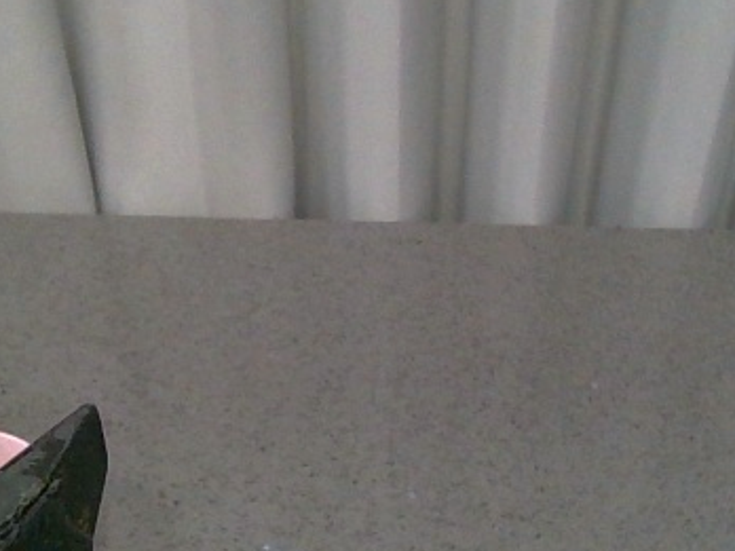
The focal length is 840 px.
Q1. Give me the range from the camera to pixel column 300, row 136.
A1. 718 mm

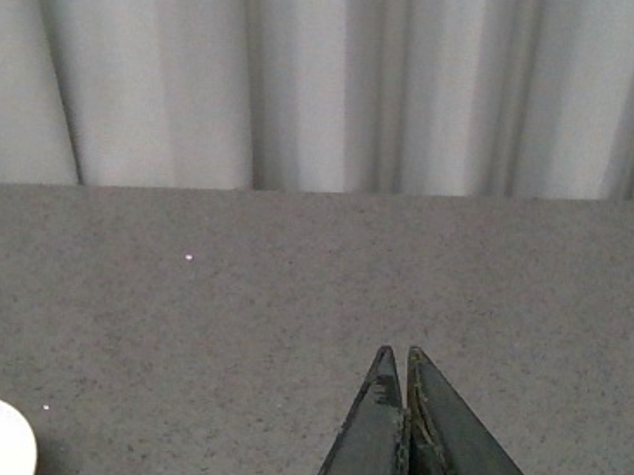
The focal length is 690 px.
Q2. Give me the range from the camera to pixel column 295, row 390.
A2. 468 mm

